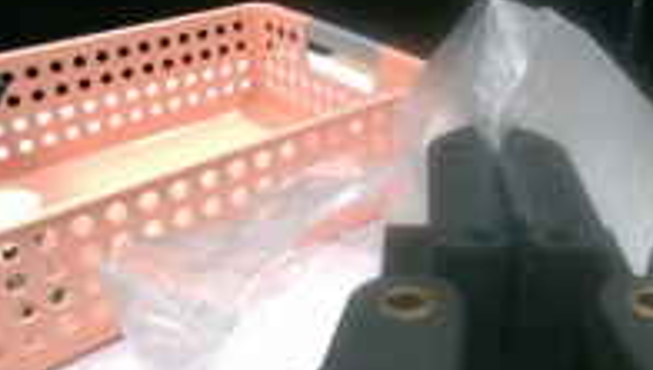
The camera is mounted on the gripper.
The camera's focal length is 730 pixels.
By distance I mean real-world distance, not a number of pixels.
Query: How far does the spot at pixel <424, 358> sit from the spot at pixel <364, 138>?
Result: approximately 34.4 centimeters
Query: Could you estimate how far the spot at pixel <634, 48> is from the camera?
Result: approximately 175.7 centimeters
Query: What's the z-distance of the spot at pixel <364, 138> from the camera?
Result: approximately 40.4 centimeters
